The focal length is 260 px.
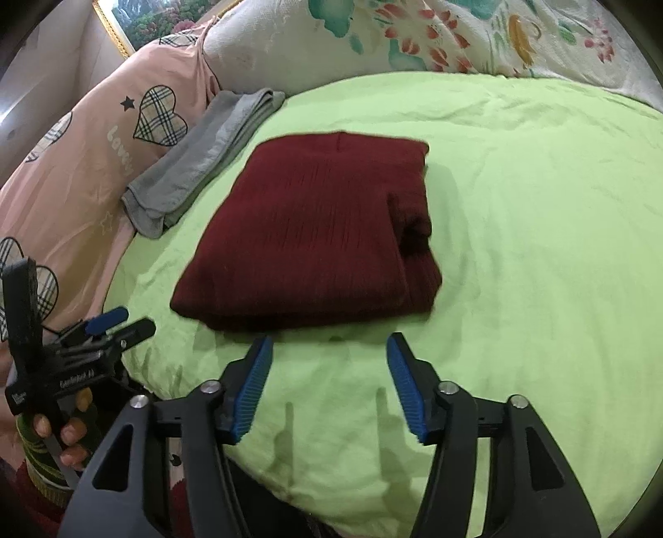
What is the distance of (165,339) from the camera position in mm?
271

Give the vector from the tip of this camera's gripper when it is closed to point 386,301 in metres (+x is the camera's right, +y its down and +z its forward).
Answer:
(0.035, -0.019, 0.024)

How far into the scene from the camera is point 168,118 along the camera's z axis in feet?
1.730

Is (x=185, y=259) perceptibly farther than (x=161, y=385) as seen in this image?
Yes

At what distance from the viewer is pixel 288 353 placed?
0.199m

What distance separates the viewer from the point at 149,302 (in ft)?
1.088

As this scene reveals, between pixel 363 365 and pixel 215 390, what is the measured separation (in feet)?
0.399

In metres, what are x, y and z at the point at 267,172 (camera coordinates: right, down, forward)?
(-0.066, -0.108, 0.254)

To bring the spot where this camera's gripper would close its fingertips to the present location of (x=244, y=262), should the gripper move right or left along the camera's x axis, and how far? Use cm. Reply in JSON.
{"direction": "left", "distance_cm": 6.4}

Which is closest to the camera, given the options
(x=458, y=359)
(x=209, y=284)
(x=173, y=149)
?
(x=458, y=359)

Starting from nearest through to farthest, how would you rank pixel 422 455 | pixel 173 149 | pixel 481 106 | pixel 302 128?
pixel 422 455, pixel 481 106, pixel 302 128, pixel 173 149

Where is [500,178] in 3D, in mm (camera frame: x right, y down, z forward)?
(199, -110, 231)

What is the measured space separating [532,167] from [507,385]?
0.842ft

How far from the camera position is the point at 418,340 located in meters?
0.173

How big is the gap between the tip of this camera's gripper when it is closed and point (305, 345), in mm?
74

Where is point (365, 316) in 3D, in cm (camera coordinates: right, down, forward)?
(2.8, 3.2, 18.8)

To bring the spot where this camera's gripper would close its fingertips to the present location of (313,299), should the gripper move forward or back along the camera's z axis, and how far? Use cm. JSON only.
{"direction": "forward", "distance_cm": 3.8}

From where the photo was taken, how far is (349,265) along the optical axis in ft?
0.526

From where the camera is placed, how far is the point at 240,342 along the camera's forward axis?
22.3cm

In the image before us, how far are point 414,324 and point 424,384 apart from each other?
4.14 inches

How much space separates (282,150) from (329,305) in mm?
214

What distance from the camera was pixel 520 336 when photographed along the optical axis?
0.135 meters

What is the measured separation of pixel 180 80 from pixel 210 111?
0.159m

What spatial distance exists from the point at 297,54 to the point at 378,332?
67.0 cm

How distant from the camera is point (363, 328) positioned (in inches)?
7.48

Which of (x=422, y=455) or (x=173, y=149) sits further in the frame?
(x=173, y=149)
